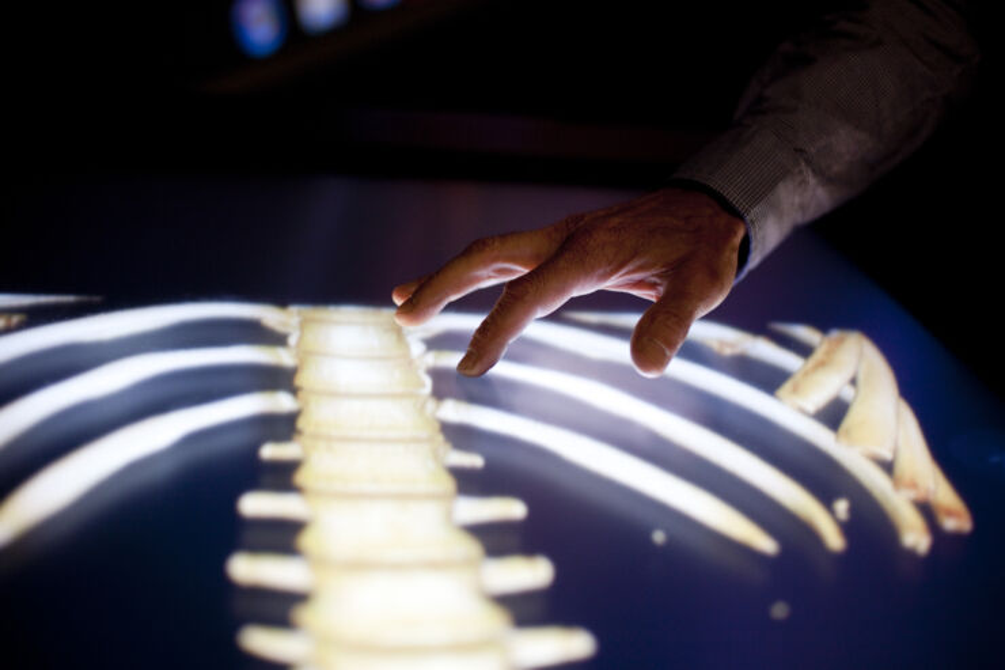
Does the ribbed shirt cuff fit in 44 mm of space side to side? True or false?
False
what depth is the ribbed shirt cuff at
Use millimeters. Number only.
553
